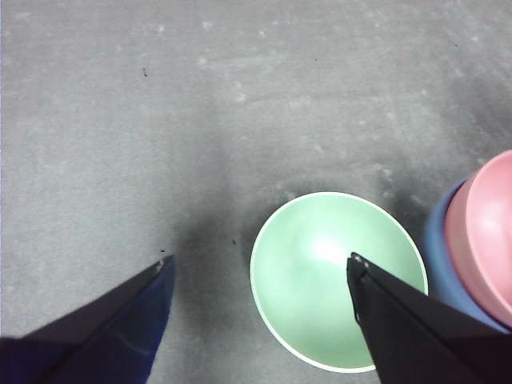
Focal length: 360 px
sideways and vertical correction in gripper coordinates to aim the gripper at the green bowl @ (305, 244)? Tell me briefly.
Move the gripper 4.5 centimeters right and 11.0 centimeters down.
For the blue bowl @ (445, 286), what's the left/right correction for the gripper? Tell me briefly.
Should be 14.9 centimeters right.
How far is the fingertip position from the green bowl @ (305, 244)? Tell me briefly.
About 24.8 centimeters straight-line.
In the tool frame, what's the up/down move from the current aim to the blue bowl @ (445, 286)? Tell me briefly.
Roughly 10.4 centimeters down.
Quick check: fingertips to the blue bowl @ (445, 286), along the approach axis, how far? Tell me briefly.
13.7 centimeters along the approach axis.
